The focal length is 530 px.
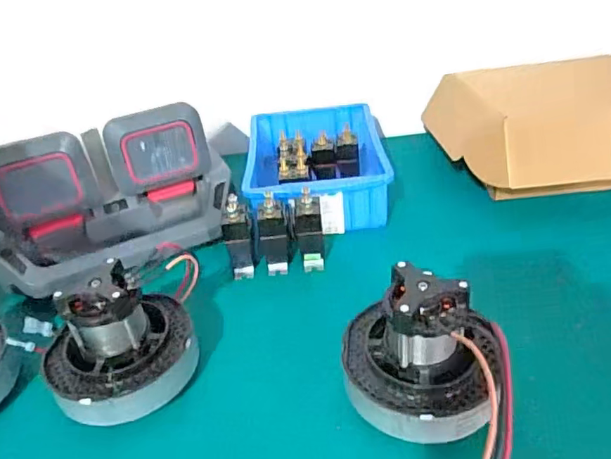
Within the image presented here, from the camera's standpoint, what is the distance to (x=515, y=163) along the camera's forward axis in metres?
0.606

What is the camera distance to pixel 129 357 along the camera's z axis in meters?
0.446

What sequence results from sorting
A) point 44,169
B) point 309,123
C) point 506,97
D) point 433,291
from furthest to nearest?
point 309,123, point 506,97, point 44,169, point 433,291

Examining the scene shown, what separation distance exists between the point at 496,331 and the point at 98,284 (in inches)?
12.18

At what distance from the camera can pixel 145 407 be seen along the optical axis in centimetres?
43.1

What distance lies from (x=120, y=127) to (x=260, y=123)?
25.7cm

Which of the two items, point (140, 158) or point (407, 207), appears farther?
point (407, 207)

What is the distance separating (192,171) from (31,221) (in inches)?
7.10

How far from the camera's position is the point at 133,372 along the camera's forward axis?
0.440 meters

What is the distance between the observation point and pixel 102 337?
1.457 ft

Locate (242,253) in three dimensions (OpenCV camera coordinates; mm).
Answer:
(-72, 28, 604)

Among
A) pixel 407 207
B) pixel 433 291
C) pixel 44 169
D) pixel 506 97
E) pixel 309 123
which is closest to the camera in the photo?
pixel 433 291

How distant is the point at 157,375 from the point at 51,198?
255 millimetres

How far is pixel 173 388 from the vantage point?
45.0 centimetres

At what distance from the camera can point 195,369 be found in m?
0.473

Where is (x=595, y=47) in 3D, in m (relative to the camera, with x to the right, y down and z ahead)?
(0.549, -0.343, 0.988)

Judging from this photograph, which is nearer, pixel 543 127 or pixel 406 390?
pixel 406 390

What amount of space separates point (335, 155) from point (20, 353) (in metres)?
0.424

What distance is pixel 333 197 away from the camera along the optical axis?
24.29 inches

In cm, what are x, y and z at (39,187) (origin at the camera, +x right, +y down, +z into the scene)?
(-28.4, -4.5, 56.4)

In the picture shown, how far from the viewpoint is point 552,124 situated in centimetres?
61.3

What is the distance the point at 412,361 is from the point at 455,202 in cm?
33.3

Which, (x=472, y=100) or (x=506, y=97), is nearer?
(x=506, y=97)
